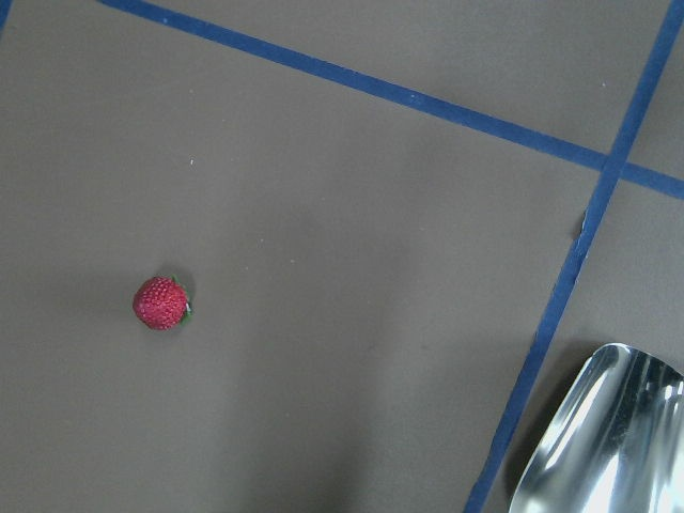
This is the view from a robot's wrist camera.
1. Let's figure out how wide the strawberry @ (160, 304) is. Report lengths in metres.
0.031 metres
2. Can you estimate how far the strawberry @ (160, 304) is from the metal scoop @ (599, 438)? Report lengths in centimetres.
26.3 centimetres
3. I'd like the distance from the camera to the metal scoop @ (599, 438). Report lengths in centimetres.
27.7 centimetres
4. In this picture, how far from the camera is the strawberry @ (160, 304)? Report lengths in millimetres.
294 millimetres
